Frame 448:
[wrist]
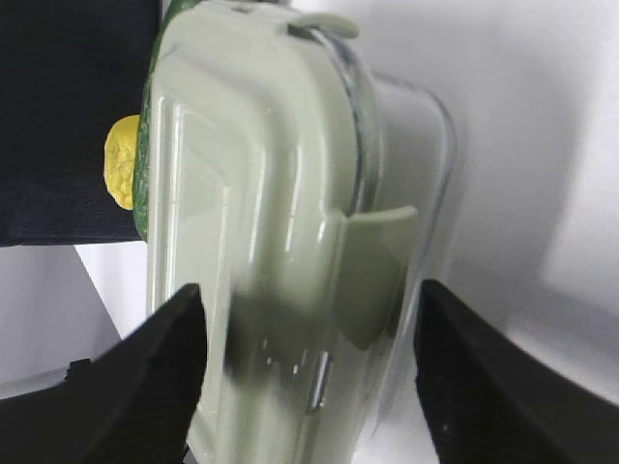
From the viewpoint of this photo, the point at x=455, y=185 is 5 inches away.
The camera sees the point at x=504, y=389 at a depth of 3 inches.
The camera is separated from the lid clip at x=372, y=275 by 4 inches.
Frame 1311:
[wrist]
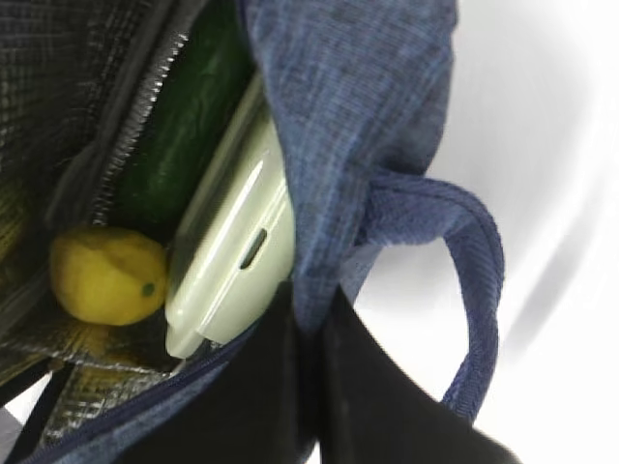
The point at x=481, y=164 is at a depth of 9 inches.
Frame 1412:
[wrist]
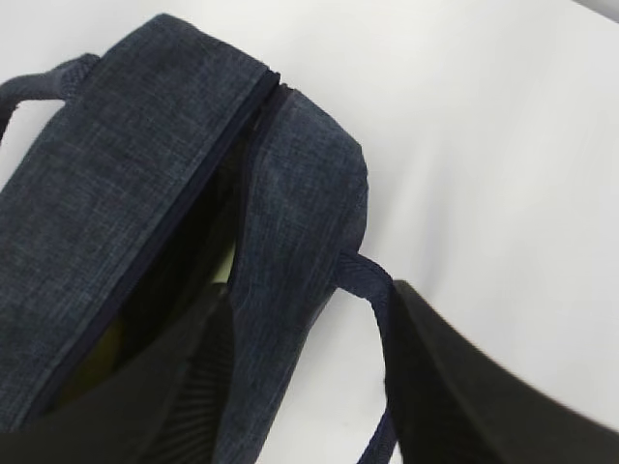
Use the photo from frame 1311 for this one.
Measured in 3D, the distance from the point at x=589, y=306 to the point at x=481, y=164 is 3 inches.
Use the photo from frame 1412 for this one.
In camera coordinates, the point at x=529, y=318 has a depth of 14 inches.
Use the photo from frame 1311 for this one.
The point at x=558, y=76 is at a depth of 8 inches.
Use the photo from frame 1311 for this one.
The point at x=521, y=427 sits 9 inches from the camera.
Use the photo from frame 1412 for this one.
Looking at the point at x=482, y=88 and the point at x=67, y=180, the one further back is the point at x=482, y=88.
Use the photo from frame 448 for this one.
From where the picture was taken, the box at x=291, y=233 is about 4 inches away.
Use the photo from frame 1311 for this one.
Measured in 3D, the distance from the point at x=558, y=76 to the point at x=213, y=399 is 8 inches.
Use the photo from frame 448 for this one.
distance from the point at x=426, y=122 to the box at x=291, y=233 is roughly 2 inches
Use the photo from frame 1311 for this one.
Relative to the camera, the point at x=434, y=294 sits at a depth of 10 inches.
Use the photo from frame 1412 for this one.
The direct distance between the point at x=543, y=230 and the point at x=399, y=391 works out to 12 inches.
